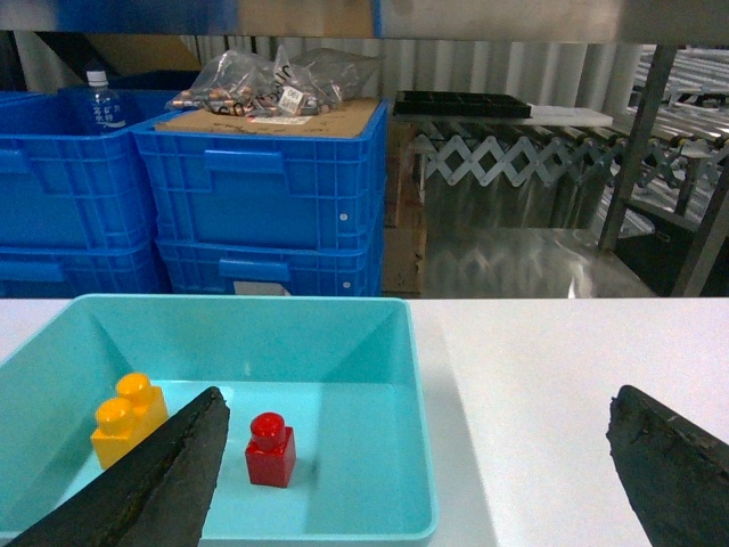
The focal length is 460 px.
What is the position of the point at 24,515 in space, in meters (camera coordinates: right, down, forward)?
(-0.256, 0.170, 0.340)

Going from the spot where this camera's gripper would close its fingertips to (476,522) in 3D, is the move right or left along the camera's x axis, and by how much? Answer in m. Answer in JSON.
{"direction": "right", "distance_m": 0.072}

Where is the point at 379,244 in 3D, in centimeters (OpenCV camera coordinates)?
(1.7, -8.2, 91.7)

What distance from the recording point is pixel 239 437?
0.411m

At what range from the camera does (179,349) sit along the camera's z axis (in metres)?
0.455

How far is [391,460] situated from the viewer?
39.4 cm

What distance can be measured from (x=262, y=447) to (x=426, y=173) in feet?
4.189

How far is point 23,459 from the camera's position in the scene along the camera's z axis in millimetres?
355

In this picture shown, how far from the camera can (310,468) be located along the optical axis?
38.5 cm

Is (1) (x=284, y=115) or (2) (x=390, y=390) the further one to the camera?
(1) (x=284, y=115)

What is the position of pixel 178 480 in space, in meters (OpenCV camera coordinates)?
(-0.032, 0.032, 0.076)

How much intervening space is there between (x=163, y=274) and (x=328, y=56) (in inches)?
19.88

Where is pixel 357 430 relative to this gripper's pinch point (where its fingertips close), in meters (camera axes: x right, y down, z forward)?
(-0.022, 0.111, 0.322)

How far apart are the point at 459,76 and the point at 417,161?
0.810 meters

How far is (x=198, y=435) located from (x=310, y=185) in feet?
1.820

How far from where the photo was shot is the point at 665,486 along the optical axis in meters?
0.083

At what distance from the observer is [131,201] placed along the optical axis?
0.631 meters

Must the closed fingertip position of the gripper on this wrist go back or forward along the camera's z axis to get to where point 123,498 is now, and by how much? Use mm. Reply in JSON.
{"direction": "back", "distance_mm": 33}

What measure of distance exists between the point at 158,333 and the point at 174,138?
0.288 metres

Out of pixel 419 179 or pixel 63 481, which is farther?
pixel 419 179

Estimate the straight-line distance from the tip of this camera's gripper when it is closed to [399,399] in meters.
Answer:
0.348

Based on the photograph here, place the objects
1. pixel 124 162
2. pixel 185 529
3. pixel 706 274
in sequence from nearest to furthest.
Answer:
pixel 185 529, pixel 124 162, pixel 706 274

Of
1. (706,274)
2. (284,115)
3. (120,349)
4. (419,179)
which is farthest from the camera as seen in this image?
(419,179)

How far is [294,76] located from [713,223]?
0.919 meters

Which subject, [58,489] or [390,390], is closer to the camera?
[58,489]

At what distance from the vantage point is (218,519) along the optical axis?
343 mm

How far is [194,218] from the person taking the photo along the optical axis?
2.139ft
